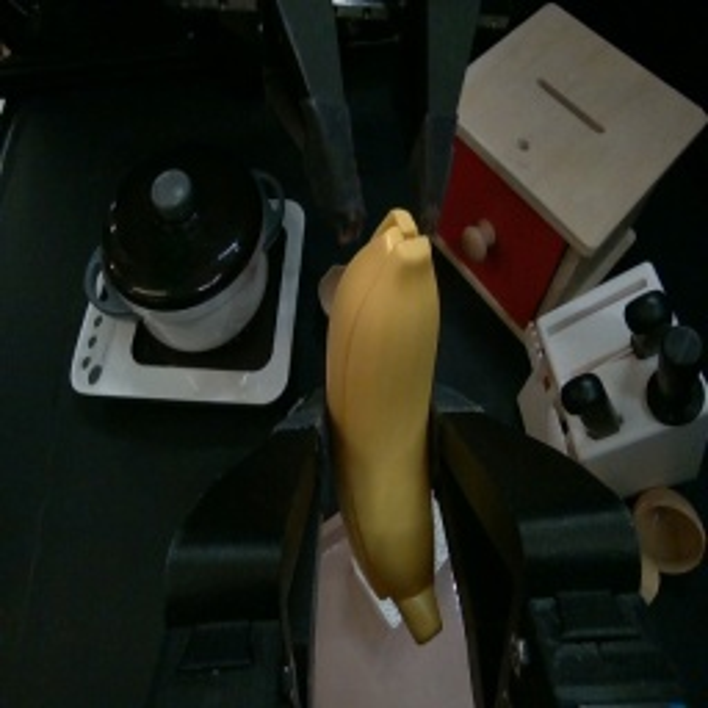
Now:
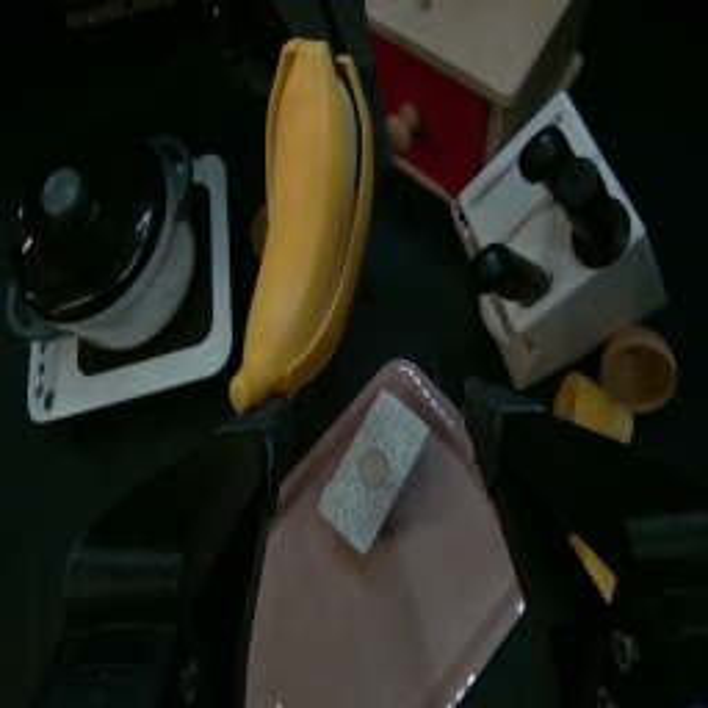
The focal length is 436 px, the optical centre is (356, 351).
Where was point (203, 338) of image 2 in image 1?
[258, 368]
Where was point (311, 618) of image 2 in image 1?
[318, 679]
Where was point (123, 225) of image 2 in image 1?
[214, 240]
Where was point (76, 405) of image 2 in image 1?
[119, 388]
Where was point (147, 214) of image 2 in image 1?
[241, 236]
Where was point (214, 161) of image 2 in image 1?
[295, 209]
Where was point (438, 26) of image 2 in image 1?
[534, 168]
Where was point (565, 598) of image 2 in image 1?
on the gripper
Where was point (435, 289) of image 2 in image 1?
[481, 394]
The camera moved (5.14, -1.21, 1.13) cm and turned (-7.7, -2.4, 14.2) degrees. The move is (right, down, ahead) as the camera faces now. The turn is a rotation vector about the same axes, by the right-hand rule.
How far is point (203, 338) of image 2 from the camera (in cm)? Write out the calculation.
Match in image 1: (258, 368)
Lens distortion: small
Corrected for the turn = (258, 368) rotated by (7.7, 2.4, -14.2) degrees = (277, 331)
Disparity in x = 277 - 203 = 74 px
Pixels from centre = 277 - 356 = -79 px
Depth = (focal length × move right - pixels from centre × move ahead) / disparity = (436 × 5.14 - (-79) × 1.13) / 74 = (2241.04 - (-89.27)) / 74 = 2330.31 / 74 = 31.5 cm
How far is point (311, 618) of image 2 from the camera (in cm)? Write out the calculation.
Match in image 1: (318, 679)
Lens distortion: small, but non-square pixels can throw off triangulation
Estimated depth ≈ 28.0 cm
